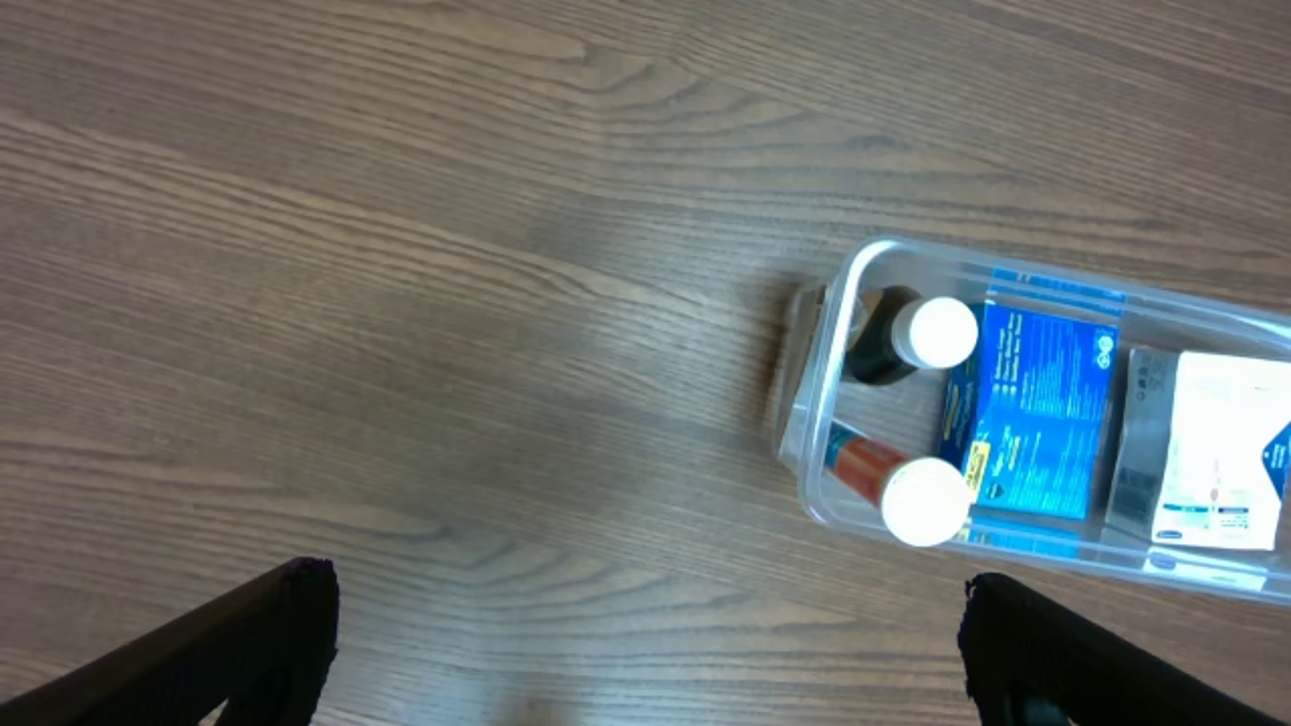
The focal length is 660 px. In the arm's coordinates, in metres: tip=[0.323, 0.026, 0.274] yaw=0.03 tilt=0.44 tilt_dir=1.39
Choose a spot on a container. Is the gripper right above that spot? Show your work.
Container: pixel (1172, 321)
Spot straight below the gripper: (599, 410)
Error right in the image: about 0.277 m
Error up in the image: about 0.051 m
Image right, in the arm's axes = (cos(yaw), sin(yaw)) = (cos(0.03), sin(0.03)) = (1.000, 0.030)
Image up, in the arm's axes = (-sin(yaw), cos(yaw)) = (-0.030, 1.000)
Move = error right * image right + error up * image up = 0.277 * (1.000, 0.030) + 0.051 * (-0.030, 1.000) = (0.275, 0.059) m
Target = tip + move = (0.323, 0.026) + (0.275, 0.059) = (0.598, 0.085) m
Length of the move = sqrt(0.275^2 + 0.059^2) = 0.281 m
Lined up (within 0.02 m)? 0.281 >= 0.02, so no
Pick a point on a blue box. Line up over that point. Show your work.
Blue box: pixel (1029, 390)
Spot straight below the gripper: (599, 410)
Error right in the image: about 0.233 m
Error up in the image: about 0.014 m
Image right, in the arm's axes = (cos(yaw), sin(yaw)) = (cos(0.03), sin(0.03)) = (1.000, 0.030)
Image up, in the arm's axes = (-sin(yaw), cos(yaw)) = (-0.030, 1.000)
Move = error right * image right + error up * image up = 0.233 * (1.000, 0.030) + 0.014 * (-0.030, 1.000) = (0.233, 0.021) m
Target = tip + move = (0.323, 0.026) + (0.233, 0.021) = (0.556, 0.047) m
Length of the move = sqrt(0.233^2 + 0.021^2) = 0.234 m
Lined up before moving (within 0.02 m)? 0.234 >= 0.02, so no
